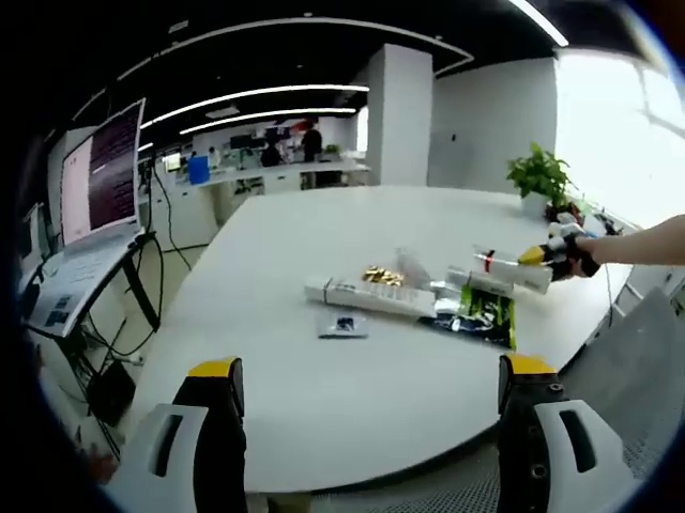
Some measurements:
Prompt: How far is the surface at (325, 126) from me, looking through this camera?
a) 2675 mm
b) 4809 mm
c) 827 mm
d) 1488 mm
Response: b

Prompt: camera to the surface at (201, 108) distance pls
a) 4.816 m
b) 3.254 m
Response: b

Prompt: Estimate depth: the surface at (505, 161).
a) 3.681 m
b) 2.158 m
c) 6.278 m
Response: b

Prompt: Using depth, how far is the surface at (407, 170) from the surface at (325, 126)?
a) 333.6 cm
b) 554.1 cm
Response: a

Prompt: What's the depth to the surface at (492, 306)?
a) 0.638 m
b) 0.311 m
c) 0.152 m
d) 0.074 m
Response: b

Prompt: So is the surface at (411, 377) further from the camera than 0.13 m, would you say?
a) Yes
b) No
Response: a

